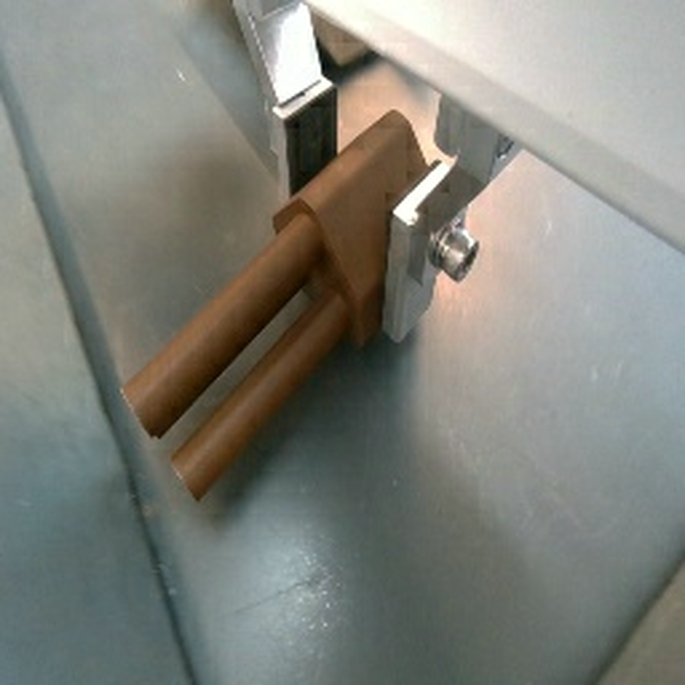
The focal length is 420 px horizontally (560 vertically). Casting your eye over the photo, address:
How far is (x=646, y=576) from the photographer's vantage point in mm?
118

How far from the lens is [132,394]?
11.0cm

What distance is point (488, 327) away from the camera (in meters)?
0.154

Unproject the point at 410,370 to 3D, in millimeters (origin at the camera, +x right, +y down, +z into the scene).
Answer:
(27, 8, 148)

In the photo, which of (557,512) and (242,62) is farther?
(242,62)

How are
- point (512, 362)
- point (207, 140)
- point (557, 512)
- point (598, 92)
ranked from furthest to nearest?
1. point (207, 140)
2. point (512, 362)
3. point (557, 512)
4. point (598, 92)

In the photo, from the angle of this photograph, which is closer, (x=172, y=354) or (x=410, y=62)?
(x=410, y=62)

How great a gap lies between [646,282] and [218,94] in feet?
0.681

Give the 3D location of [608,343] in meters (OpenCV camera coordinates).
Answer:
(0.099, 0.000, 0.150)

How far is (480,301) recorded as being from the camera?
0.522 ft

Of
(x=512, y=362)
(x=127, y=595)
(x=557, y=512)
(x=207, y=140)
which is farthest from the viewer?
(x=207, y=140)

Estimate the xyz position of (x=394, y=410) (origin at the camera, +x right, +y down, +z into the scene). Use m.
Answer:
(0.020, 0.017, 0.142)

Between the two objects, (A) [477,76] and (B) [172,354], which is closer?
(A) [477,76]

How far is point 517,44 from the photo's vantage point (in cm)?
6.5

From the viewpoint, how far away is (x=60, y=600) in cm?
9.5

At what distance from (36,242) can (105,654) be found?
0.122m

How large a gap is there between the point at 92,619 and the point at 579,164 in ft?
0.398

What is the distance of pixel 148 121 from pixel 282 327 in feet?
0.405

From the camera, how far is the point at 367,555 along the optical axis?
12.3cm

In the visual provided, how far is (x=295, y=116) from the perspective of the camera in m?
0.134

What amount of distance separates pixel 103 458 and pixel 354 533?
7.6 centimetres

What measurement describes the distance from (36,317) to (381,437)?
4.69 inches

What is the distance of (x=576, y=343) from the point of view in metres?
0.150
